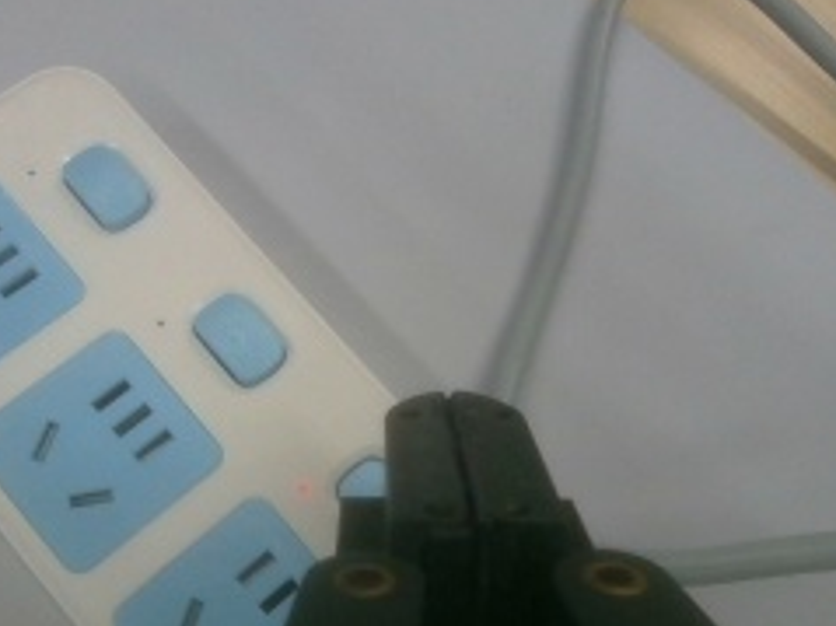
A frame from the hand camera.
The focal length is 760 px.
In a left-right mirrored copy of the photo, which side of the small blue button at 239,340 is the strip on, right or left?
right
Scanning the image from left to right, is the strip passed before the small blue button at 239,340?
yes
